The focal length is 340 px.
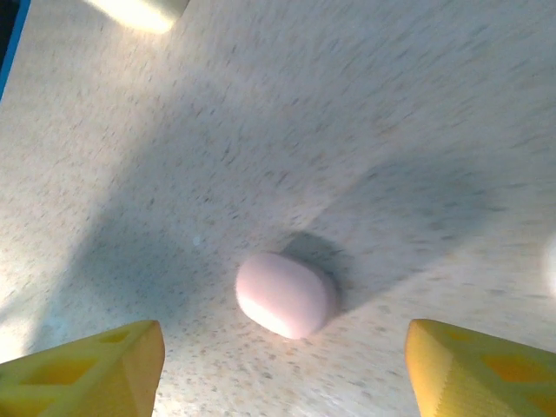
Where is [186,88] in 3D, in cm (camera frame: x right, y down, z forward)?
(-7.9, -10.6, 28.9)

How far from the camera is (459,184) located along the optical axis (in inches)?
6.76

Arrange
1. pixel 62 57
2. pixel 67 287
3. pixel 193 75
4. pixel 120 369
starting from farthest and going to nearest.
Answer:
pixel 62 57, pixel 67 287, pixel 193 75, pixel 120 369

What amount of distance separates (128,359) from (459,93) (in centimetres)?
19.0

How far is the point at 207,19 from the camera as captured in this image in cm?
28.9

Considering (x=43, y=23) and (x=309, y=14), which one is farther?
(x=43, y=23)

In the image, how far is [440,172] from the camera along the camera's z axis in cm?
17.7

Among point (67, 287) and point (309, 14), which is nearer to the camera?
point (309, 14)

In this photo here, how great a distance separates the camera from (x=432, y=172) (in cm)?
17.9

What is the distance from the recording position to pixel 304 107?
226 millimetres

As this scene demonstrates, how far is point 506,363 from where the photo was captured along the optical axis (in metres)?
0.070

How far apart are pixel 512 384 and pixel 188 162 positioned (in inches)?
9.98

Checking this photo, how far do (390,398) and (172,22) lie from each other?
1.112 ft

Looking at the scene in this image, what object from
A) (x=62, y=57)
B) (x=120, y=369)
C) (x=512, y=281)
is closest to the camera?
(x=120, y=369)

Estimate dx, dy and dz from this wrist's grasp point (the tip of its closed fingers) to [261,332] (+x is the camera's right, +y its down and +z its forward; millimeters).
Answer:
(-12, 42, 124)

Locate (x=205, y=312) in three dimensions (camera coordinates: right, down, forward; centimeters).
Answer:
(-5.3, 7.2, 24.3)

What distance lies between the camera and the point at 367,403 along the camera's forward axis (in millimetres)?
178

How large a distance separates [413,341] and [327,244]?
116 mm

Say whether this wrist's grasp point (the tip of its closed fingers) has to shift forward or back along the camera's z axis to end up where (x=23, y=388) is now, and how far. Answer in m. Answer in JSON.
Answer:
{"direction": "back", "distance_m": 0.034}

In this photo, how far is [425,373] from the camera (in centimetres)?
8.2

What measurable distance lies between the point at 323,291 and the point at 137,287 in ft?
0.586

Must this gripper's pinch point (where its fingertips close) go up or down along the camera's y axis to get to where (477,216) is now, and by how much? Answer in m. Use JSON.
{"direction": "up", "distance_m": 0.032}

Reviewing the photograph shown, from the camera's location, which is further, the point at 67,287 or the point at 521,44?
the point at 67,287

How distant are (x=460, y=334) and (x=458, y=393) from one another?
15 millimetres

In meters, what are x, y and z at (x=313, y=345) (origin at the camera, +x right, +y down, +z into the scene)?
(0.020, 0.078, 0.198)

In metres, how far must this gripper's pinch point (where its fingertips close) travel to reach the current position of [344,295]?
0.107

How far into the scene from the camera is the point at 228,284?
0.235 metres
